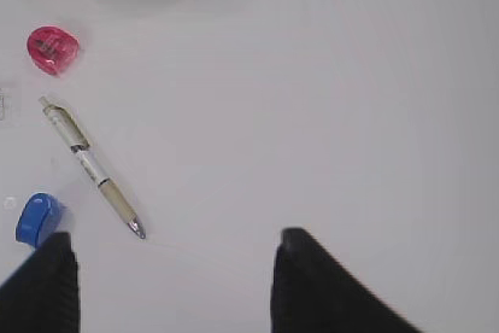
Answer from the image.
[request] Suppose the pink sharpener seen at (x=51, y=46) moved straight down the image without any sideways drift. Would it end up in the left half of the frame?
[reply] yes
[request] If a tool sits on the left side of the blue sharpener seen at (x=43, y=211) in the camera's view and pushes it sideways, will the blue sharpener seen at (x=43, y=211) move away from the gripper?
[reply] no
